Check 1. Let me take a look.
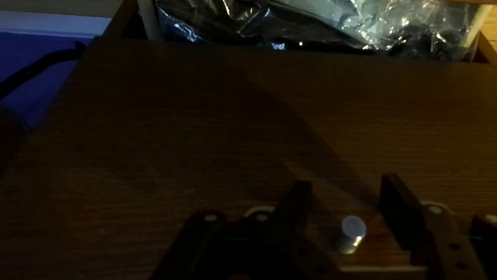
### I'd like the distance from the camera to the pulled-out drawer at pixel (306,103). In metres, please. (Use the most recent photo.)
Approx. 0.222 m

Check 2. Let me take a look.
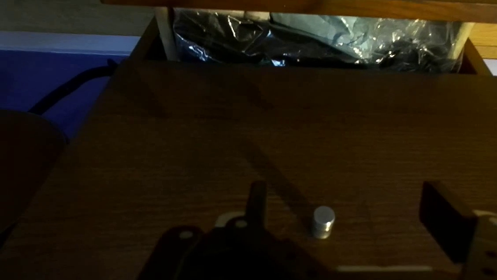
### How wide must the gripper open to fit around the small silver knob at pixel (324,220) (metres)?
Approx. 0.012 m

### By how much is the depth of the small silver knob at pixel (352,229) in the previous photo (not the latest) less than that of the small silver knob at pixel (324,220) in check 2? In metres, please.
0.029 m

